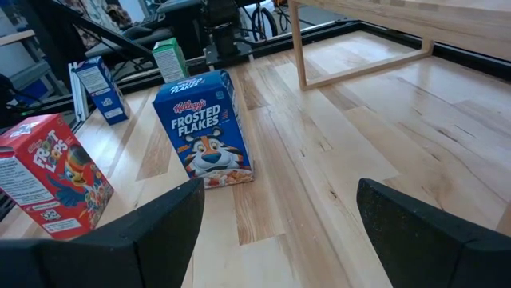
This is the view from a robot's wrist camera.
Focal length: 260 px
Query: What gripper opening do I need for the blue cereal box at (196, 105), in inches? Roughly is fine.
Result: 3
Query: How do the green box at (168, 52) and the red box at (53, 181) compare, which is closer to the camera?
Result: red box
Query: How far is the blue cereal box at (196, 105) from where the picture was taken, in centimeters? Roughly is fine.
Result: 25
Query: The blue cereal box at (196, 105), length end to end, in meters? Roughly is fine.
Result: 0.13
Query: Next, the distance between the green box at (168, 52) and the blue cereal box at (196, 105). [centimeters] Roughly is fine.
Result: 28
